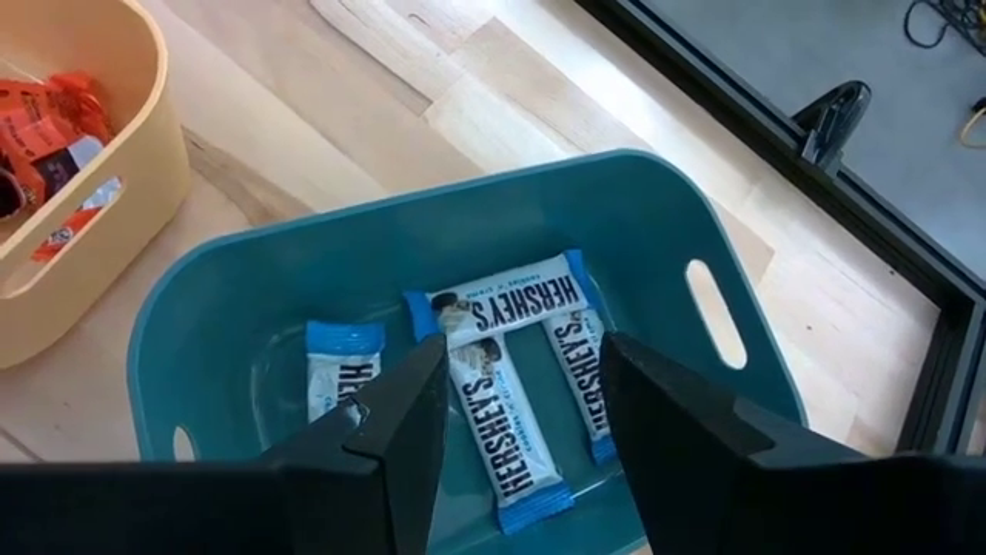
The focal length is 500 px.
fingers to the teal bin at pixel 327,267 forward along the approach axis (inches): 3
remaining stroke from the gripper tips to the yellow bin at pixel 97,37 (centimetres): 11
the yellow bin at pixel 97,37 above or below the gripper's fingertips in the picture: above
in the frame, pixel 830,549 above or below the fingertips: below
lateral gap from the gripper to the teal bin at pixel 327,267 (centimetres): left 7
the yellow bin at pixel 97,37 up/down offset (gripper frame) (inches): up 3
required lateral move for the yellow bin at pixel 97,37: left
